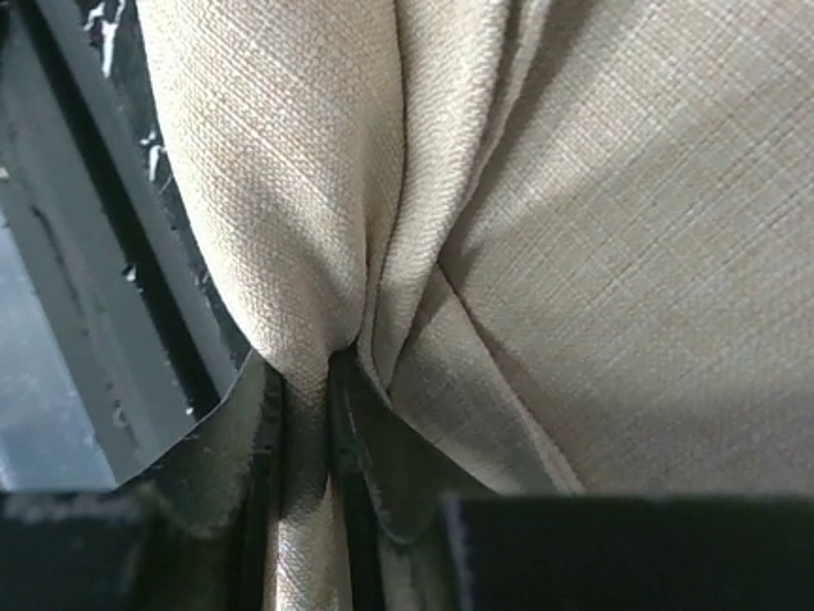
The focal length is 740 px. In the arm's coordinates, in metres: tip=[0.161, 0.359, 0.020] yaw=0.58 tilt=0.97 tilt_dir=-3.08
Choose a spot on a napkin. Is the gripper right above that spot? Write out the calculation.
Napkin: at (651, 144)
Spot straight below the gripper: (356, 340)
Error right in the picture ≈ 0.056 m
Error up in the picture ≈ 0.056 m
Picture right, in the arm's axes = (cos(yaw), sin(yaw)) = (cos(0.58), sin(0.58)) = (0.836, 0.548)
Picture up, in the arm's axes = (-sin(yaw), cos(yaw)) = (-0.548, 0.836)
Move = error right * picture right + error up * picture up = 0.056 * (0.836, 0.548) + 0.056 * (-0.548, 0.836) = (0.016, 0.078) m
Goal = tip + move = (0.161, 0.359) + (0.016, 0.078) = (0.177, 0.437) m
Distance to move = sqrt(0.016^2 + 0.078^2) = 0.080 m
Lined up (within 0.02 m)? 0.080 >= 0.02, so no
